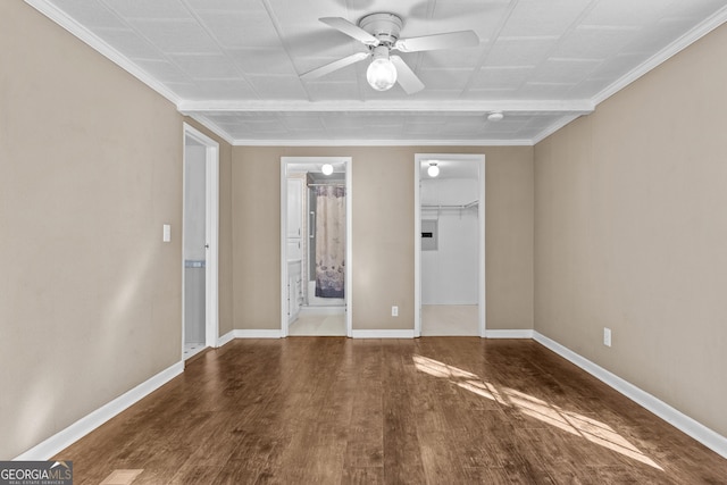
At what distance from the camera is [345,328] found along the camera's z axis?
557cm

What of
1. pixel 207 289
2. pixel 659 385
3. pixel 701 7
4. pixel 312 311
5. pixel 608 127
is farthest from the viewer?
pixel 312 311

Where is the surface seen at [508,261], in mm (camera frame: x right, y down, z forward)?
(1774, 236, 5129)

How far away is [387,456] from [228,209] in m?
3.65

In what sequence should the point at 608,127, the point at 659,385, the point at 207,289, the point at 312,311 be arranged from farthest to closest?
the point at 312,311, the point at 207,289, the point at 608,127, the point at 659,385

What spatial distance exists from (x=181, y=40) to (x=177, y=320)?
7.56 ft

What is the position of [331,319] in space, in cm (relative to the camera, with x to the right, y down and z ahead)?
(-49, 117, 633)

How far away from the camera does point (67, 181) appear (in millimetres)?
2381

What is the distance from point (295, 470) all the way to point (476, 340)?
132 inches

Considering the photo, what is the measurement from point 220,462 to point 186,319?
114 inches

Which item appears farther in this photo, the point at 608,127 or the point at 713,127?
the point at 608,127

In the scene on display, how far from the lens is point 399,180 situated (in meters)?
5.14

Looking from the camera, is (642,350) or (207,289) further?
(207,289)

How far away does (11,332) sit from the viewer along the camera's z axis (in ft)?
6.60

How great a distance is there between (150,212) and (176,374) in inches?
56.2

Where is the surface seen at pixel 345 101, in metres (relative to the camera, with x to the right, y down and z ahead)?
(-0.16, -1.26, 3.75)

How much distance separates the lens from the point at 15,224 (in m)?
2.03

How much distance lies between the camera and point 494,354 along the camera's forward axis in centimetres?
432

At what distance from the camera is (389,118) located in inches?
165

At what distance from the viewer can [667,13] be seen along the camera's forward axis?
2.31m

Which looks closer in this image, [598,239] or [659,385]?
[659,385]

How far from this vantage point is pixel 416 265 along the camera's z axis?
202 inches

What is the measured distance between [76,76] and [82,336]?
1541 millimetres
